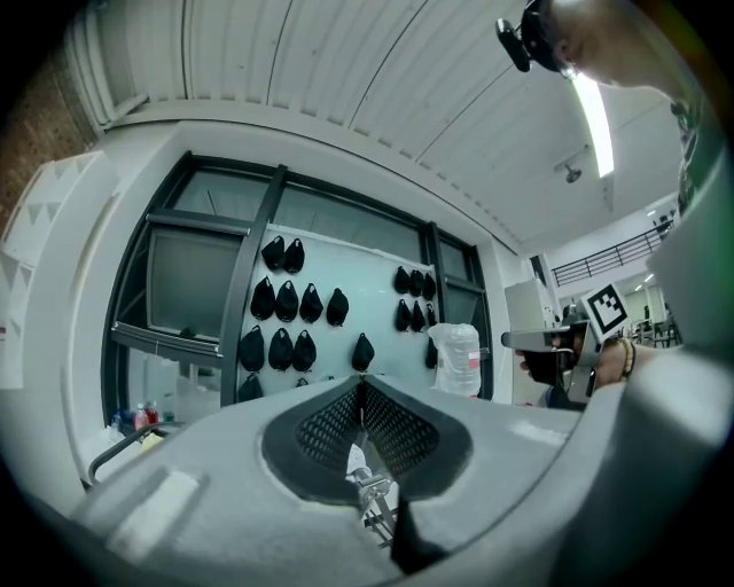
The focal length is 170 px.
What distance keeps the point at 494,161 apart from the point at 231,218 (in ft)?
8.12

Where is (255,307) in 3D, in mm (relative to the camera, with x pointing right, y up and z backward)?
(-683, -117, -976)

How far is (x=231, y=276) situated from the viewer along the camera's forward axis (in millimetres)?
1041

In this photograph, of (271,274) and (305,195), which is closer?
(271,274)

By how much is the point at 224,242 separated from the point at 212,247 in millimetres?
94

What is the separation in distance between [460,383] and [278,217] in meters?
1.80

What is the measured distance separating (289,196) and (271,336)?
1228 mm

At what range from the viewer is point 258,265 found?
107.5 cm

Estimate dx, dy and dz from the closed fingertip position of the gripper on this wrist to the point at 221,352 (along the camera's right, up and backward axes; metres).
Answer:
(-0.806, -0.303, -0.668)

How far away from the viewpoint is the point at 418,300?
161.2 centimetres

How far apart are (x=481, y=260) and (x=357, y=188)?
2.00 metres

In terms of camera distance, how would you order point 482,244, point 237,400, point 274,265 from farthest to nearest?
point 482,244 → point 274,265 → point 237,400

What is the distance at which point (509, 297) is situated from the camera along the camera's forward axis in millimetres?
1804

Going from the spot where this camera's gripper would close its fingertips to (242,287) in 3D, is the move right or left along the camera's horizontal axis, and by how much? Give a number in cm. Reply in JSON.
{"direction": "left", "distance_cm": 73.1}

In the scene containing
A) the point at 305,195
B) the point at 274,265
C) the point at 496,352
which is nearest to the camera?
the point at 274,265

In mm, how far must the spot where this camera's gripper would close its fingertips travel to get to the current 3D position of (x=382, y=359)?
1303

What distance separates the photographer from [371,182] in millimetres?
1475

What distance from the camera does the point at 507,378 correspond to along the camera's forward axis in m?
1.56

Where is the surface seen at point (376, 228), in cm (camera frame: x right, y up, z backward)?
(12.5, 63.1, -174.8)

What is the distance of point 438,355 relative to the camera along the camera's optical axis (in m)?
1.03

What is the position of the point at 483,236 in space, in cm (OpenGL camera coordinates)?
(168.4, 74.5, -213.2)

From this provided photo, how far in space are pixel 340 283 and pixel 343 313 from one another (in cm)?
25.7

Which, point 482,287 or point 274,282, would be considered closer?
point 274,282

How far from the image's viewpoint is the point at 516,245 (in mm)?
2581

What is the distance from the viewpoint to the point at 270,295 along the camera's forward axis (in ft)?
3.39

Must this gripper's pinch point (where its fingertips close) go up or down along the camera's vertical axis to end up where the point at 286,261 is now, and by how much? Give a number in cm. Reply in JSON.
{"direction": "up", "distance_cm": 24.2}

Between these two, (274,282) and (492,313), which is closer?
(274,282)
